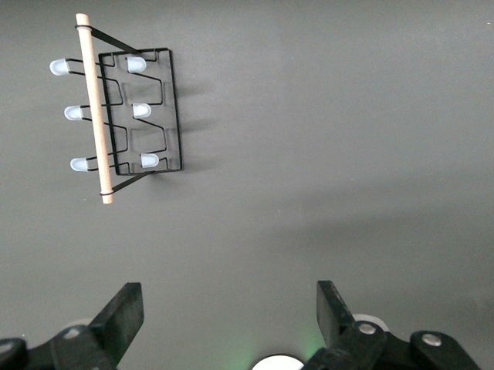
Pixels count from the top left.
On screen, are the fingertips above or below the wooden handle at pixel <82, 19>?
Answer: below
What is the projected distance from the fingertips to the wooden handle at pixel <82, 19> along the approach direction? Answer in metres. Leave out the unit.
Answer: 0.204
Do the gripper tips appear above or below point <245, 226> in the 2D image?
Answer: below
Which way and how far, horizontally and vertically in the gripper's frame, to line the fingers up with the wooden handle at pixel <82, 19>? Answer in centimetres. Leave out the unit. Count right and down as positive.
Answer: (-18.5, -24.3)
